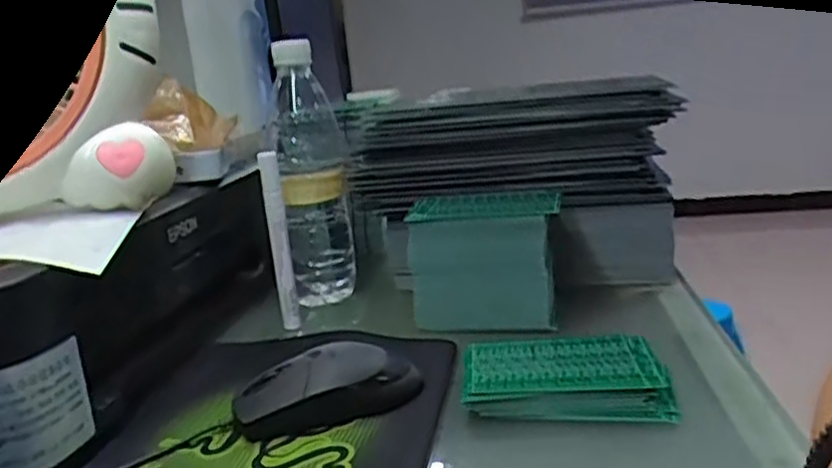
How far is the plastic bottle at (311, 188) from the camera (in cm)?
63.4
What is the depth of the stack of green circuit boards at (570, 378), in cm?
43.1
